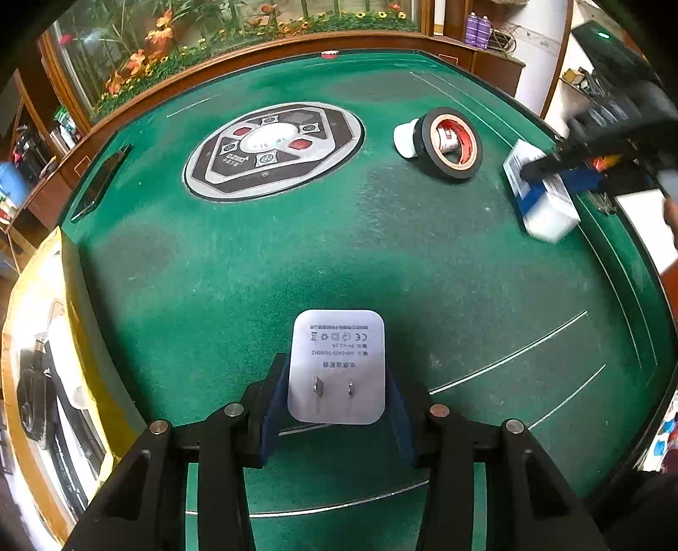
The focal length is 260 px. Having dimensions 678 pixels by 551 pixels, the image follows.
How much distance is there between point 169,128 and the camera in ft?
0.986

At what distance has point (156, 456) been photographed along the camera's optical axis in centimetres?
4.9

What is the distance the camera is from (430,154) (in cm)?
16.1

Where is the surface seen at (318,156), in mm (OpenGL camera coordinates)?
(-15, 119, -206)

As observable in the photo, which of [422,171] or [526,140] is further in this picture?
[526,140]

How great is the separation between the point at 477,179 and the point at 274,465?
0.253 metres

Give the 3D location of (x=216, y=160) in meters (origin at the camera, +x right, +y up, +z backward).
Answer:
(-0.122, 0.135, -0.223)

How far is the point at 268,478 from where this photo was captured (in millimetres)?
104

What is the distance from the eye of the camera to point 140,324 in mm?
147

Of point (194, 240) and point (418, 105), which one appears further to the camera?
point (418, 105)

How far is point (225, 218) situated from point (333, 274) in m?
0.100

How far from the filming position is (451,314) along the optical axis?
0.137m

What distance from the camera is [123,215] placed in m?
0.207

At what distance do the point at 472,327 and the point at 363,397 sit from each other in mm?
78

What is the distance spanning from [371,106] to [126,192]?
32.2cm

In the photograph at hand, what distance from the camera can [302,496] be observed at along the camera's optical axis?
100mm

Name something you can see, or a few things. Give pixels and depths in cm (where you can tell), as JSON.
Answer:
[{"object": "white plug-in power adapter", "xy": [337, 364], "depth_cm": 10.3}, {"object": "yellow-edged bin", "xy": [51, 372]}, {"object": "round control panel", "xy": [273, 151], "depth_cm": 21.7}]

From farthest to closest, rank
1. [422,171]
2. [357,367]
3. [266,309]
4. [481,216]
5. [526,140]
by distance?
[526,140] → [422,171] → [481,216] → [266,309] → [357,367]
